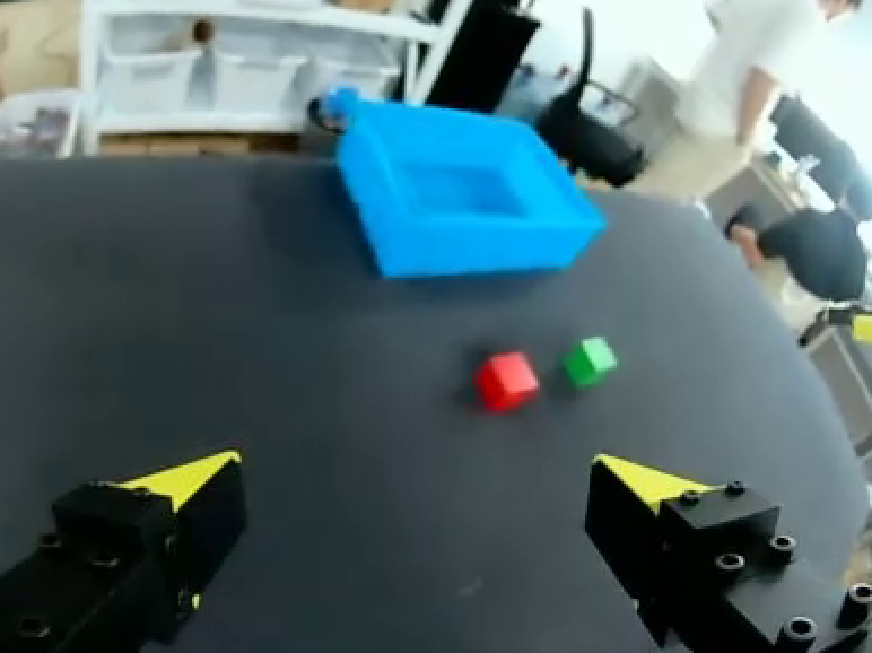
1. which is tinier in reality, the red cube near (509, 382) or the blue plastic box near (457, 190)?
red cube
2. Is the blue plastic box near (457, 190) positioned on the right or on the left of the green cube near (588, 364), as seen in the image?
left
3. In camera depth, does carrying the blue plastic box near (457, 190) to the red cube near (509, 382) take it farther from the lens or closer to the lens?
closer
